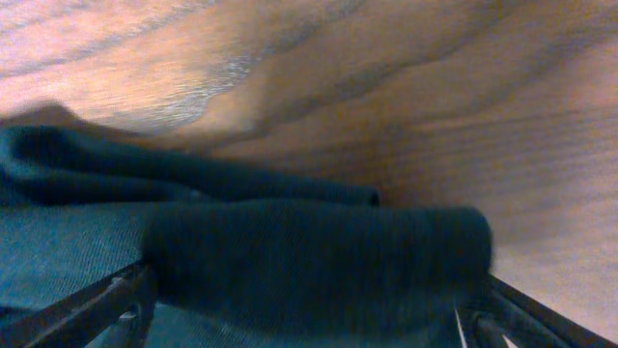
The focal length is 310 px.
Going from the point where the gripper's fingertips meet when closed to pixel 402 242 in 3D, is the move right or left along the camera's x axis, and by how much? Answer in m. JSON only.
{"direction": "right", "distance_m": 0.028}

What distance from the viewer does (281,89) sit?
0.370ft

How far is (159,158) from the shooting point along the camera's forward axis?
0.397ft

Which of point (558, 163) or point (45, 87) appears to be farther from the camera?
point (45, 87)

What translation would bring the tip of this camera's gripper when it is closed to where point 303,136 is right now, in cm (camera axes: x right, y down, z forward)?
(-0.1, -4.8, 1.9)

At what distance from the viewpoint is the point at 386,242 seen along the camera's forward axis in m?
0.091

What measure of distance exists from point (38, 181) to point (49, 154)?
0.011 m

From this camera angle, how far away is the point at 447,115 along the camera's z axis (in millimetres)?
104

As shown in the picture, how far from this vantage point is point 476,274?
0.086 metres

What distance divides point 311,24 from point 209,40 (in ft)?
0.126

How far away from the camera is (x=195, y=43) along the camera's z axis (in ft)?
0.380

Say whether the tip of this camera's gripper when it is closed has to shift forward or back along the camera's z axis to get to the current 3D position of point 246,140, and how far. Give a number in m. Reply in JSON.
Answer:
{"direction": "forward", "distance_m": 0.023}

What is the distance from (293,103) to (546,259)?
0.102 meters

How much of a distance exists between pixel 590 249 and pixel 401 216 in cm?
6.6

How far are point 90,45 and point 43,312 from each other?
10.6 cm

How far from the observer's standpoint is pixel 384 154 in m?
0.109

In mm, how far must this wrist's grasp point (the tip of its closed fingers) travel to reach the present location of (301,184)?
35

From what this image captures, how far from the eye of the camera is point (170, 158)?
121 mm

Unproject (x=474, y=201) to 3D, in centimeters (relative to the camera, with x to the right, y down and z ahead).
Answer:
(5.7, 1.0, 10.6)

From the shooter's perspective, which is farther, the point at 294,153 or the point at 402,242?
the point at 294,153

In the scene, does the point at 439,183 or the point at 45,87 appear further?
the point at 45,87

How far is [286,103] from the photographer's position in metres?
0.113

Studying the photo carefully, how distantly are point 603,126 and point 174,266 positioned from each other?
0.456ft

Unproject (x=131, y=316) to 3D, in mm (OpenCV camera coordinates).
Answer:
(-47, 39, 84)

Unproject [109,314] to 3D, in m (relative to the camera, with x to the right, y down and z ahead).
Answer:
(-0.047, 0.034, 0.073)
